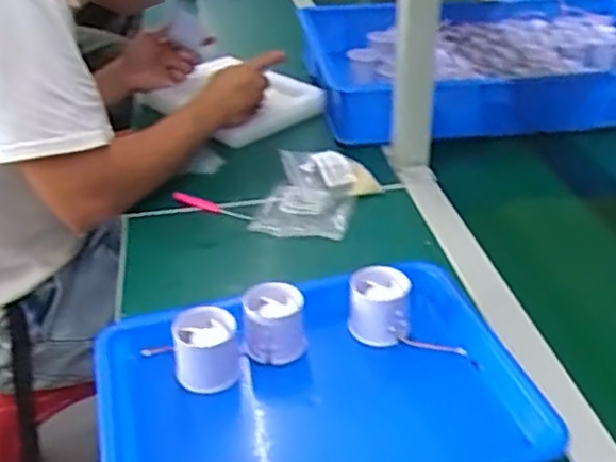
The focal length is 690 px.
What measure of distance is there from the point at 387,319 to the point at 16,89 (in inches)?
19.78

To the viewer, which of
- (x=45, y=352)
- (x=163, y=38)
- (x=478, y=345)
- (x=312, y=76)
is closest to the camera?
(x=478, y=345)

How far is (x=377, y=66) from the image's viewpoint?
1110 millimetres

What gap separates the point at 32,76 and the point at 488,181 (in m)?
0.606

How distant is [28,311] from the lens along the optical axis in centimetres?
90.4

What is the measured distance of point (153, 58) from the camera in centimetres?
107.6

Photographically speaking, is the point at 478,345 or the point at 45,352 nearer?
the point at 478,345

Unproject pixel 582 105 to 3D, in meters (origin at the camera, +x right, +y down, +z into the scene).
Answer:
(0.403, -0.184, 1.018)

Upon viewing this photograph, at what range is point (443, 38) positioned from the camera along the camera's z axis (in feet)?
3.844

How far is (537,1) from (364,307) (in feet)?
2.913

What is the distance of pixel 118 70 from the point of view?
108.2 cm

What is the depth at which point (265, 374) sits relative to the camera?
2.073 feet

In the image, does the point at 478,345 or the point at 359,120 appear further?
the point at 359,120

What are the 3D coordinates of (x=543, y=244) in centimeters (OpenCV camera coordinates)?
(35.9, 2.0, 105.6)

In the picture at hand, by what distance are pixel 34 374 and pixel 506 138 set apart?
0.729 m

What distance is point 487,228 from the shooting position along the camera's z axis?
3.388ft

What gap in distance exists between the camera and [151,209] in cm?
84.7

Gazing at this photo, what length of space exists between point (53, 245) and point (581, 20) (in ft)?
3.197

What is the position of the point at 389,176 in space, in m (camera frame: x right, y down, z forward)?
(0.110, -0.074, 0.934)

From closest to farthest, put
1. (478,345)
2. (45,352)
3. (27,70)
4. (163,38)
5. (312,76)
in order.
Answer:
(478,345) < (27,70) < (45,352) < (163,38) < (312,76)

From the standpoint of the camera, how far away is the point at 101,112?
0.821 m

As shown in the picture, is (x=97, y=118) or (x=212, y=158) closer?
(x=97, y=118)

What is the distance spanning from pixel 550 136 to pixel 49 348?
73.8 centimetres
